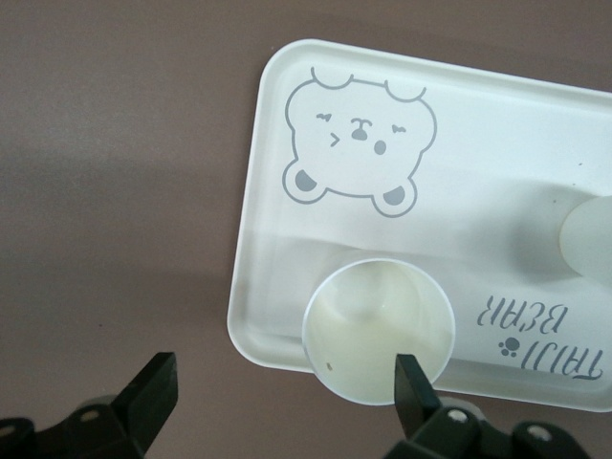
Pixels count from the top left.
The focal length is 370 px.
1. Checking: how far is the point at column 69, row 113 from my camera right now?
24.8 centimetres
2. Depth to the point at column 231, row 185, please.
25.6 centimetres
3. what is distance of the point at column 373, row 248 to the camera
26.1 centimetres
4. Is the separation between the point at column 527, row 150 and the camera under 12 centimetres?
No
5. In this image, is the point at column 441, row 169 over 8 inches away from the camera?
Yes
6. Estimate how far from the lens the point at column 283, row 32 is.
24.5 centimetres
